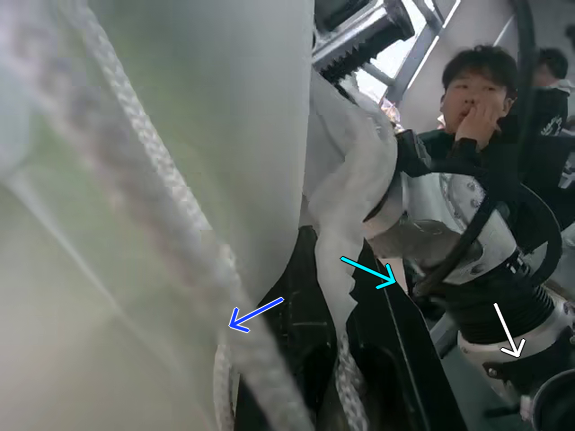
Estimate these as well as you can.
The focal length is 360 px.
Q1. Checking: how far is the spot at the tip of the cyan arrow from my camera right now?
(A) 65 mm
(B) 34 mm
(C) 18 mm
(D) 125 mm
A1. (A)

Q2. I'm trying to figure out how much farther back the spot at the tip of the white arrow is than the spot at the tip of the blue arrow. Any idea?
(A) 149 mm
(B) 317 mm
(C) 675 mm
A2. (A)

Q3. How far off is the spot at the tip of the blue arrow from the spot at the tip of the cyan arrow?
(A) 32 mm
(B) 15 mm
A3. (A)

